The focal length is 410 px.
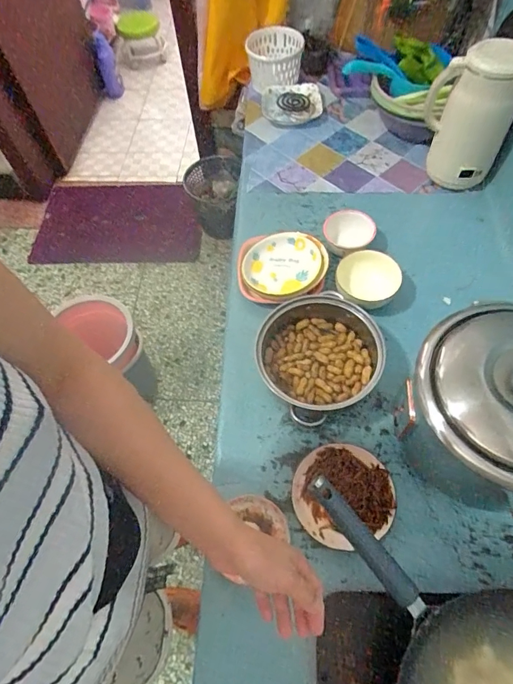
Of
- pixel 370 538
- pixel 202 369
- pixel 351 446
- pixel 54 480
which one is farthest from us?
pixel 202 369

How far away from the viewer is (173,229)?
1.872m

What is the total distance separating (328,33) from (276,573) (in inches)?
56.53

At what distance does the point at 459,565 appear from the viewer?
64.9cm

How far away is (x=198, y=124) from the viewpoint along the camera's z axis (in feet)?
5.354

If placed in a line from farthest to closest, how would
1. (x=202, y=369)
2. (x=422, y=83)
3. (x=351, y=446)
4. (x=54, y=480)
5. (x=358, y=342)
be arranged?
1. (x=202, y=369)
2. (x=422, y=83)
3. (x=358, y=342)
4. (x=351, y=446)
5. (x=54, y=480)

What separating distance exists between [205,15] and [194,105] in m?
0.309

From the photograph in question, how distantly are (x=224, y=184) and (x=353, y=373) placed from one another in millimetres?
1143

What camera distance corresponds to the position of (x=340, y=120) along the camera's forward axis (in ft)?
3.893

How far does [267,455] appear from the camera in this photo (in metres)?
0.753

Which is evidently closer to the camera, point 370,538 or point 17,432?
point 17,432

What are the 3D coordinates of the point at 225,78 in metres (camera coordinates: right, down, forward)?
(-0.100, -0.846, 1.307)

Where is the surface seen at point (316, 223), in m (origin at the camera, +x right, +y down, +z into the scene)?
(0.148, -0.291, 1.001)

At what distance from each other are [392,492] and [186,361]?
977 millimetres

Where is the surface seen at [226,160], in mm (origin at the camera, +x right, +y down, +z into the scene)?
(-122, -735, 1649)

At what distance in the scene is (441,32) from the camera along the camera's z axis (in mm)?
1349

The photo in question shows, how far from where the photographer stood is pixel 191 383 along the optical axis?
57.56 inches

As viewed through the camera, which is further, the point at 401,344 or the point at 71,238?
the point at 71,238

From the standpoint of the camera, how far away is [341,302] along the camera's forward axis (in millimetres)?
786

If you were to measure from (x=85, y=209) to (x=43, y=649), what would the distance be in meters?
1.982

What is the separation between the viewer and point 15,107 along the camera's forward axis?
5.303ft

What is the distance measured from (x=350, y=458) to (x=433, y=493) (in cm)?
14.5

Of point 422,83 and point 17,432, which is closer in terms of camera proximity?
point 17,432
